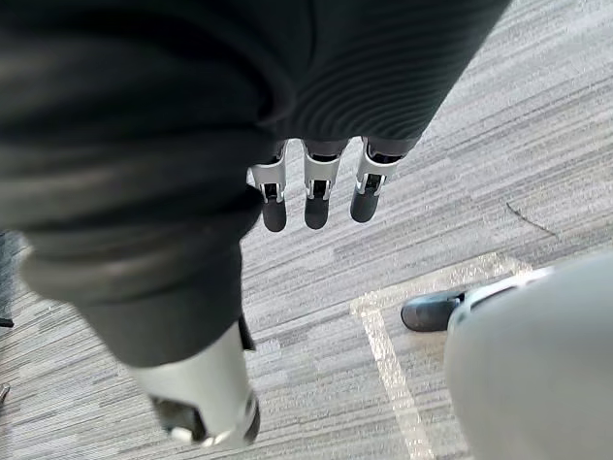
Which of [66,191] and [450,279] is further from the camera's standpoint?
[450,279]

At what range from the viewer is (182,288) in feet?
0.179

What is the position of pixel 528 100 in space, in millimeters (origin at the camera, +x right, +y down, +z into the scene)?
(406, -237, 553)

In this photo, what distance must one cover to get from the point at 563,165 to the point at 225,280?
25.78 inches

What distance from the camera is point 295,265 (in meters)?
0.643

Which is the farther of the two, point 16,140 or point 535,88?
point 535,88

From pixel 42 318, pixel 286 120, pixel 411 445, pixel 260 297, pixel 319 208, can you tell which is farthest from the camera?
pixel 42 318

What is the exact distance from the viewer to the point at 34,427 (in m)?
0.841

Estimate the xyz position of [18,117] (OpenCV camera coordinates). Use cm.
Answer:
(-3.4, -1.3, 3.4)

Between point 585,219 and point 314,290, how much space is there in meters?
0.481

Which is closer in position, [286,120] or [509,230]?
[286,120]

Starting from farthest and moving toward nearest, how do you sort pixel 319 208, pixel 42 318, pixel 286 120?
pixel 42 318
pixel 319 208
pixel 286 120

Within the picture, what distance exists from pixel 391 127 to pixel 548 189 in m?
0.581

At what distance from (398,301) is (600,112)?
47.5 cm

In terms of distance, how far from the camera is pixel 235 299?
6.6 centimetres

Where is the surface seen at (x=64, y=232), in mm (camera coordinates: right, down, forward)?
(-35, 0, 42)

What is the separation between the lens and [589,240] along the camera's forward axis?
1.577ft

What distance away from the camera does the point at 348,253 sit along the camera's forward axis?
1.997 feet

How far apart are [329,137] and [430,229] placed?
0.533 meters

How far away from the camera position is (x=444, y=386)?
503 mm

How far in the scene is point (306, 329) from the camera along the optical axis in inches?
23.82

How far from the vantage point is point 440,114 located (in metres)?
0.603
